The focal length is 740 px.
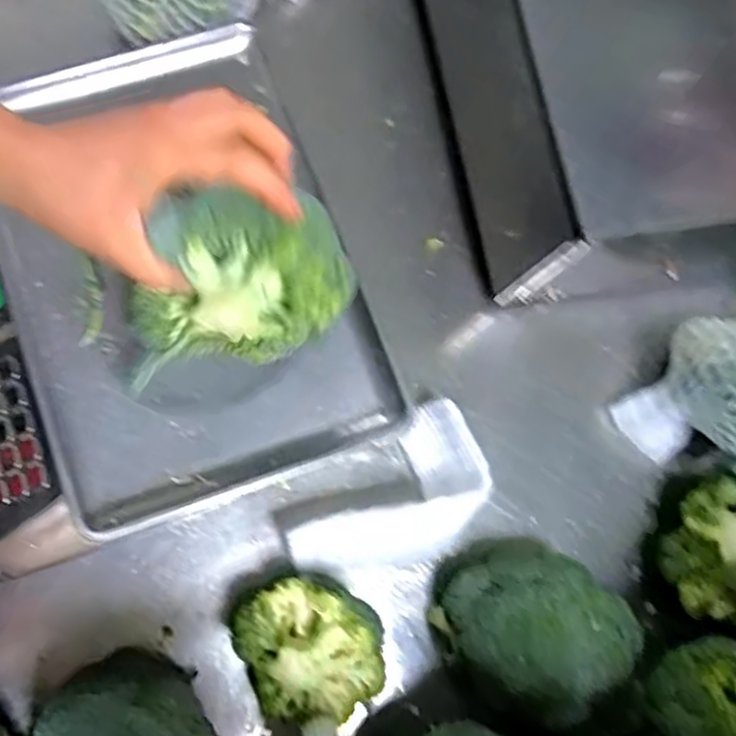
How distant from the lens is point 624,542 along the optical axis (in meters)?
0.66

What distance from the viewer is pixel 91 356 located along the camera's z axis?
1.628 ft

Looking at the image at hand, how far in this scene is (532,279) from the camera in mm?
610

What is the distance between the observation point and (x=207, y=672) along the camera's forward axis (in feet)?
1.83

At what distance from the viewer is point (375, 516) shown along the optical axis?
57.2 centimetres

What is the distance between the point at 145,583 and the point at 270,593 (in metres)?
0.11

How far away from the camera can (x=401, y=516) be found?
578mm

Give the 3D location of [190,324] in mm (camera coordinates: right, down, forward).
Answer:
(-110, -27, 444)

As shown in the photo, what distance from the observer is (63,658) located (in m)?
0.54

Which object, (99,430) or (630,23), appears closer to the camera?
(99,430)

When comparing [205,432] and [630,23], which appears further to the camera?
[630,23]

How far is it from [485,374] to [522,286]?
9.3 centimetres

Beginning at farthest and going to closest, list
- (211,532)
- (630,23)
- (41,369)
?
(630,23) → (211,532) → (41,369)

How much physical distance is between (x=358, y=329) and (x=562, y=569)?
233 millimetres

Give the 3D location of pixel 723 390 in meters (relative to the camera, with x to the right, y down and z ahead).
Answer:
(0.260, 0.017, 0.609)

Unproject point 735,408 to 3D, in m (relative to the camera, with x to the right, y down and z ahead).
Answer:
(0.266, 0.030, 0.605)

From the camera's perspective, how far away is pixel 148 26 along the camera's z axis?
1.983 feet

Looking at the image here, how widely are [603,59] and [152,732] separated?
65.0 cm

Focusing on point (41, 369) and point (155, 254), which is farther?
point (41, 369)

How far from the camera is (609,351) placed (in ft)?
2.29

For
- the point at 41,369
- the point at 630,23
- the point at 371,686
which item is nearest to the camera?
the point at 41,369

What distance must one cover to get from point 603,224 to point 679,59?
0.733ft

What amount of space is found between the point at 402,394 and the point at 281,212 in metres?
0.19
